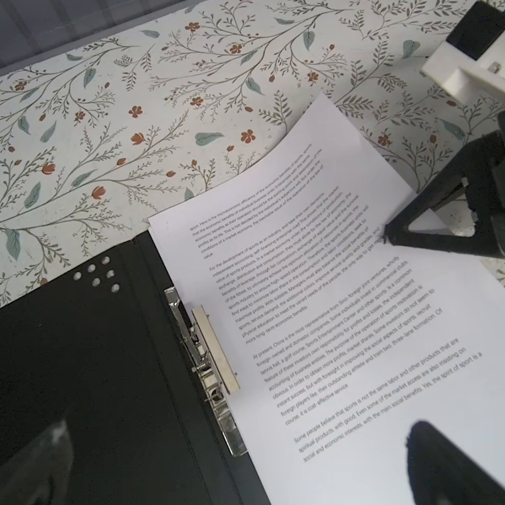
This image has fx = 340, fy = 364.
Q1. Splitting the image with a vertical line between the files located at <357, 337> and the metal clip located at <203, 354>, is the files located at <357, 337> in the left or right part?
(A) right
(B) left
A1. (A) right

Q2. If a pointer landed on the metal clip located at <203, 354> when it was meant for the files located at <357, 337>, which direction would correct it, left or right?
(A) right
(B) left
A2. (A) right

